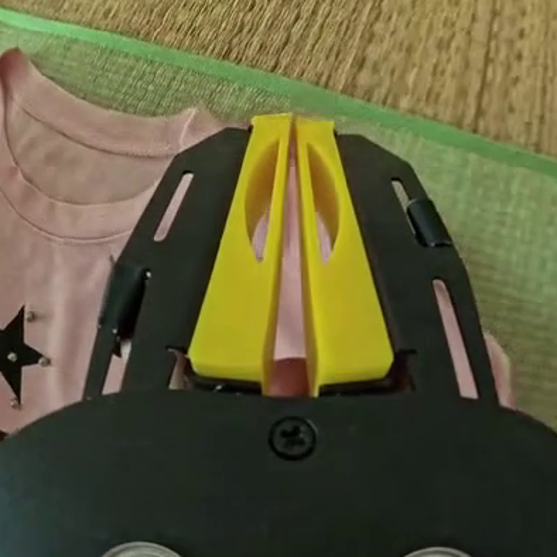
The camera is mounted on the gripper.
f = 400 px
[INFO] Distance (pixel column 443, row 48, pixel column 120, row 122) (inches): 10.8
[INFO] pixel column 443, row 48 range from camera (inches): 10.4
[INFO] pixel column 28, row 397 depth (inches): 11.3
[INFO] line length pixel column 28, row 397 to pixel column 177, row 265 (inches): 11.4
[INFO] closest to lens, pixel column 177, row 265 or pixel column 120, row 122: pixel column 177, row 265
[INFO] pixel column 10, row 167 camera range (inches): 11.7
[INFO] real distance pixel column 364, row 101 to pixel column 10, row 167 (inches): 12.1
